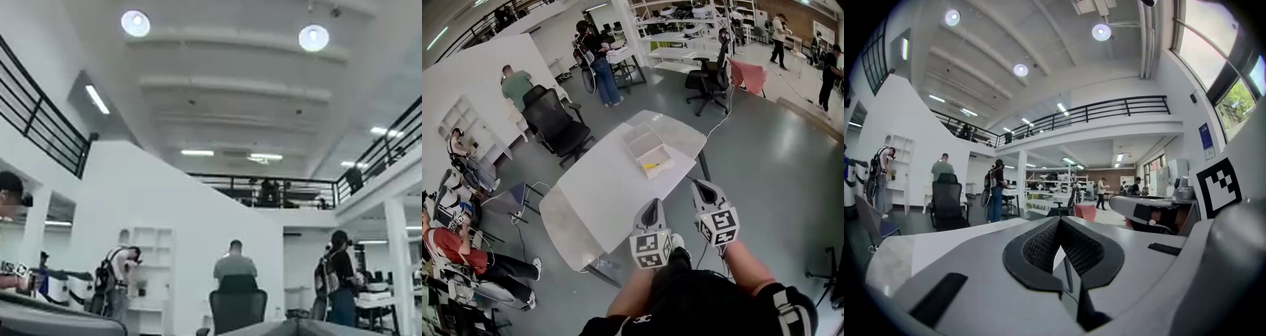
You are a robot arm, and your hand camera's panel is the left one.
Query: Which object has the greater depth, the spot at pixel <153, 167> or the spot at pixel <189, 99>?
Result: spot at pixel <189, 99>
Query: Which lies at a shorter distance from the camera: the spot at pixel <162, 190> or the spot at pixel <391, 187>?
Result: spot at pixel <391, 187>
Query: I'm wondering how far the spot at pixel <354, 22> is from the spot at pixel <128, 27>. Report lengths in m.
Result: 4.28
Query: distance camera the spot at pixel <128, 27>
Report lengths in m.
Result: 3.96
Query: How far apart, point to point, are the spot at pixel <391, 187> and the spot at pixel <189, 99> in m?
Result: 5.62
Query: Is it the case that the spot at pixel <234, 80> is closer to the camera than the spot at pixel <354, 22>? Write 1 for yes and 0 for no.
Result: 0
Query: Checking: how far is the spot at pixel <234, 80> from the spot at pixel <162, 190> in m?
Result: 3.46
